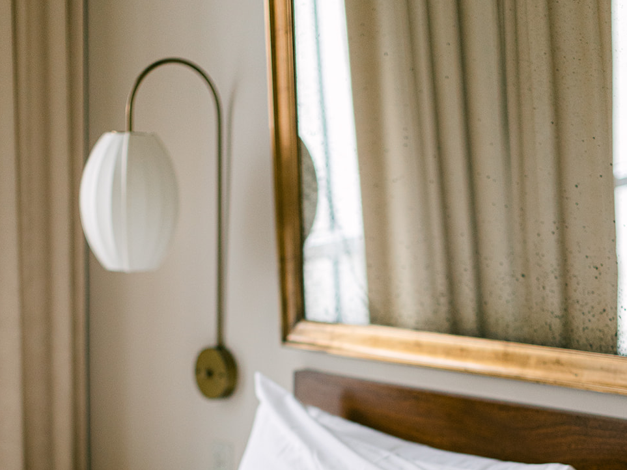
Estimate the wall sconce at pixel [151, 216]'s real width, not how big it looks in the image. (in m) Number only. 0.291
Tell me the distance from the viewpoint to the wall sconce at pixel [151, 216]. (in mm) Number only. 3070
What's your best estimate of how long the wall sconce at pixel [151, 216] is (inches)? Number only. 26.9
